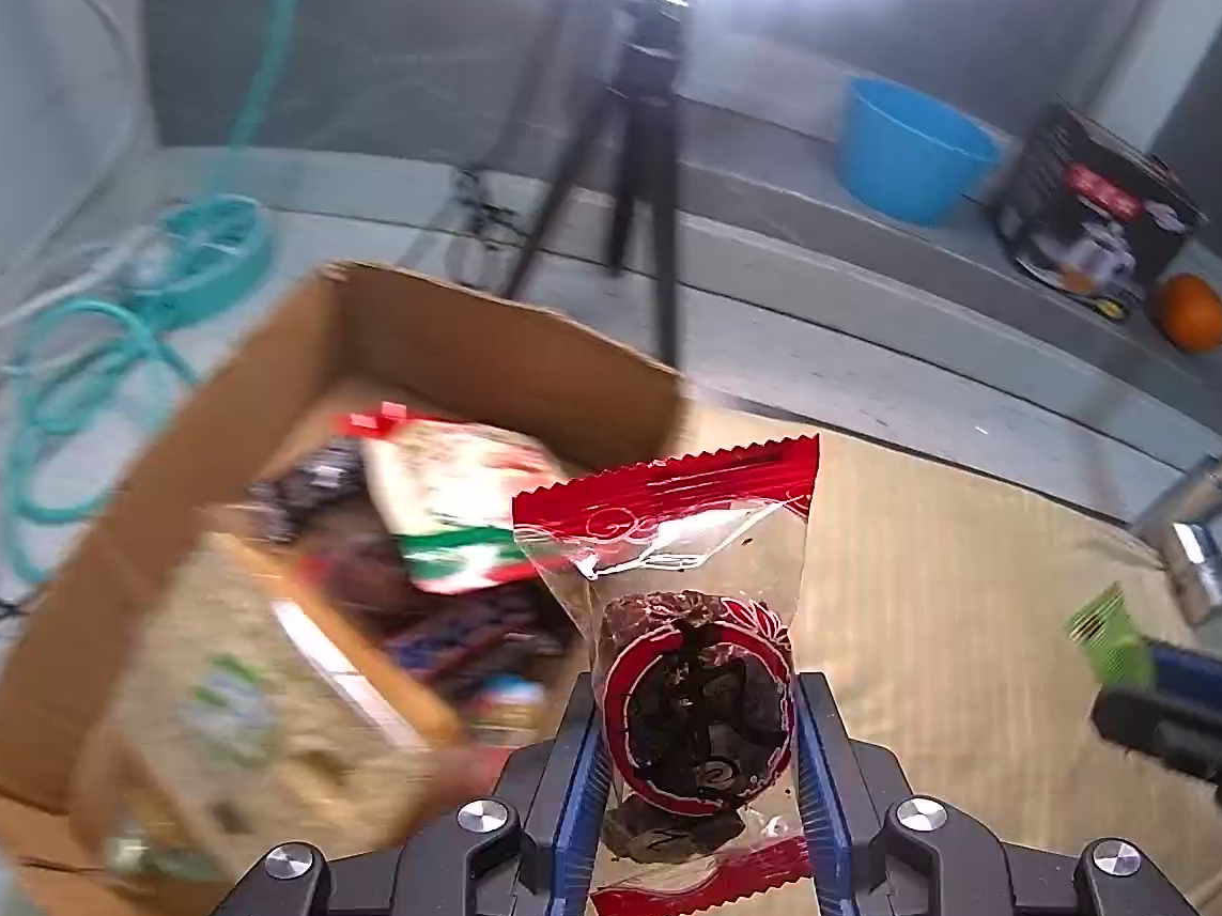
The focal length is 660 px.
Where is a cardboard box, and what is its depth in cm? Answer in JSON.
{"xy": [367, 334], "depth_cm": 25.5}
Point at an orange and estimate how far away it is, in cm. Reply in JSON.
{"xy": [1186, 310], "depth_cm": 40.6}
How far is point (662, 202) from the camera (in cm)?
29.0
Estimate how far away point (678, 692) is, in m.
0.099
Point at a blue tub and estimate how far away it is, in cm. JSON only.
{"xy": [913, 155], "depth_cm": 34.0}
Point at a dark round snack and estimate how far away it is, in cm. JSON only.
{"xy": [705, 710], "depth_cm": 10.0}
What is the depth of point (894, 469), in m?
0.334
